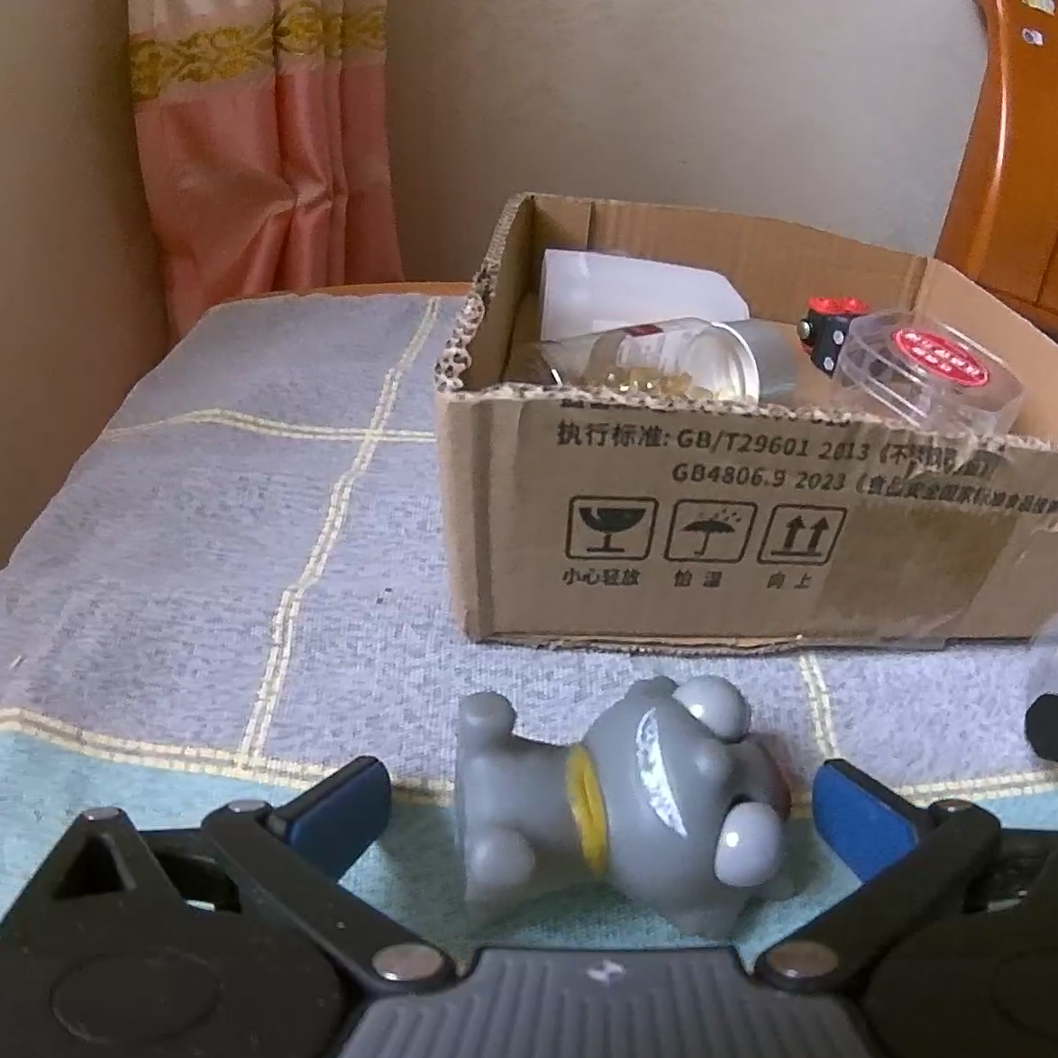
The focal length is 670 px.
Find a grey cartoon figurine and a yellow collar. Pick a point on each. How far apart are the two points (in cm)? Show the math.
Grey cartoon figurine: at (670, 807), depth ≈ 11.6 cm
Yellow collar: at (585, 795), depth ≈ 12.0 cm
Difference across the image ≈ 1.5 cm
Depth difference = 12.0 - 11.6 = 0.4 cm
Straight-line distance = √(difference across the image² + depth difference²) = √(1.5² + 0.4²) = 1.6 cm
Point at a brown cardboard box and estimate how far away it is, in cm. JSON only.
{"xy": [595, 515], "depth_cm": 15.3}
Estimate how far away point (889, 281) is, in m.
0.343
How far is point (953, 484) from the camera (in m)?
0.152
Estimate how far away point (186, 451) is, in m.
0.227
